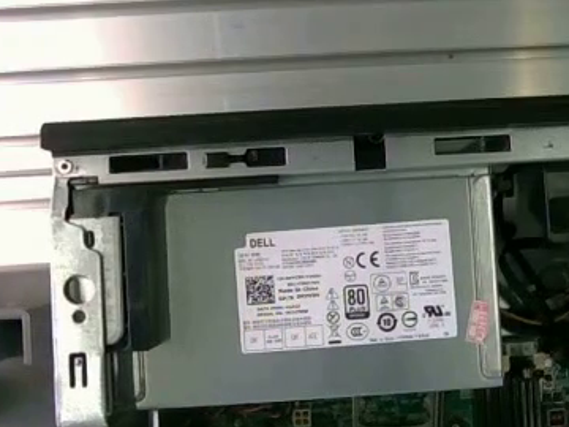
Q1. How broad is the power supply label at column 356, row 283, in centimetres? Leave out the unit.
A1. 4.1

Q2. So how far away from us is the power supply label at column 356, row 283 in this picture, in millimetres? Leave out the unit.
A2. 222

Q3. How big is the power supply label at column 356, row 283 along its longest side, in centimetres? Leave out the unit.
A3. 7.7

